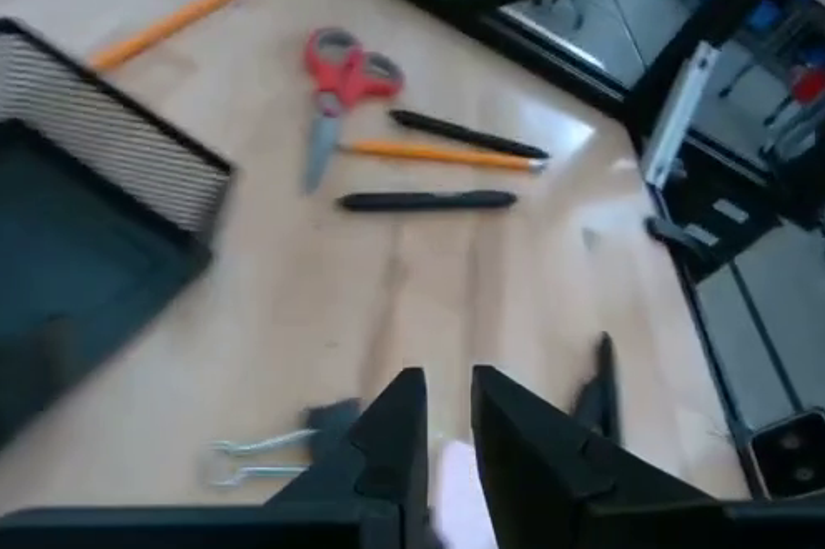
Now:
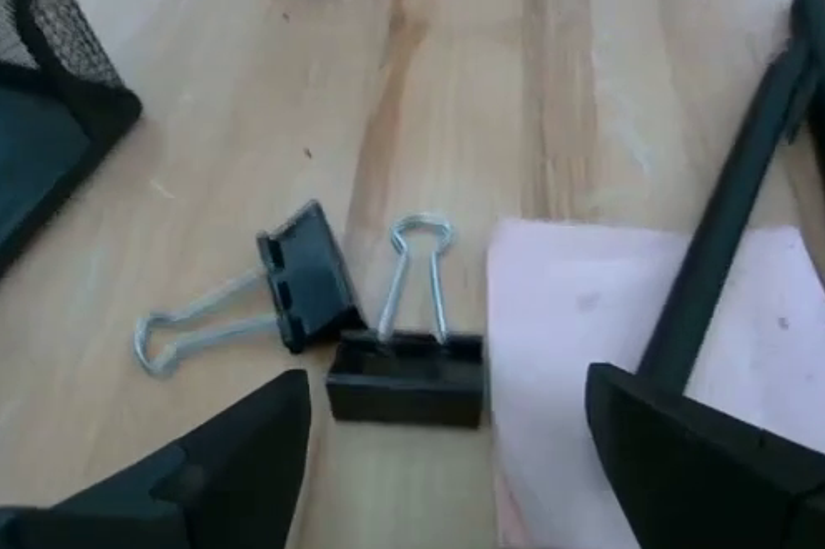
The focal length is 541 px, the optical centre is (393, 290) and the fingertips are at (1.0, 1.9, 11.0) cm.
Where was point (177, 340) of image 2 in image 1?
[246, 466]
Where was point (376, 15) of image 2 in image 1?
[378, 249]
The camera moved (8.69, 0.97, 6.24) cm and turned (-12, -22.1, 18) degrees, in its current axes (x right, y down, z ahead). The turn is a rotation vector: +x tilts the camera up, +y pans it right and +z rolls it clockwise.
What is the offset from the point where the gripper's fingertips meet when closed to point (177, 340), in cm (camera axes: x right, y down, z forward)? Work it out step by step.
Same point in image 1: (246, 466)
Lens distortion: small
With the camera's turn undone = (246, 466) rotated by (12, 22.1, -18) degrees = (498, 349)
Parallax in x = 498 − 177 = 321 px
Pixels from centre = 498 − 393 = 105 px
Depth = (focal length × move right − pixels from centre × move ahead) ÷ parallax = (541 × 8.69 − 105 × 6.24) ÷ 321 = (4701.29 − 655.2) ÷ 321 = 4046.09 ÷ 321 = 12.6 cm
Right of the camera = (x − centre x) × depth ÷ focal length = (177 − 393) × 12.6 ÷ 541 = -5.0 cm
Down from the camera = (y − centre y) × depth ÷ focal length = (340 − 290) × 12.6 ÷ 541 = 1.2 cm
Offset = (right, down, depth) − fingertips = (-5.0, 1.2, 12.6) − (1.0, 1.9, 11.0) = (-6.0, -0.7, 1.6) cm
Between the fingers? no
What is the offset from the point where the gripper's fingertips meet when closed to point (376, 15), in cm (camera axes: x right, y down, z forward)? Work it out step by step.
Same point in image 1: (378, 249)
Lens distortion: small
With the camera's turn undone = (378, 249) rotated by (12, 22.1, -18) degrees = (563, 98)
Parallax in x = 563 − 376 = 187 px
Pixels from centre = 563 − 393 = 170 px
Depth = (focal length × move right − pixels from centre × move ahead) ÷ parallax = (541 × 8.69 − 170 × 6.24) ÷ 187 = (4701.29 − 1060.8) ÷ 187 = 3640.49 ÷ 187 = 19.5 cm
Right of the camera = (x − centre x) × depth ÷ focal length = (376 − 393) × 19.5 ÷ 541 = -0.6 cm
Down from the camera = (y − centre y) × depth ÷ focal length = (15 − 290) × 19.5 ÷ 541 = -9.9 cm
Offset = (right, down, depth) − fingertips = (-0.6, -9.9, 19.5) − (1.0, 1.9, 11.0) = (-1.6, -11.8, 8.5) cm
Between the fingers? no
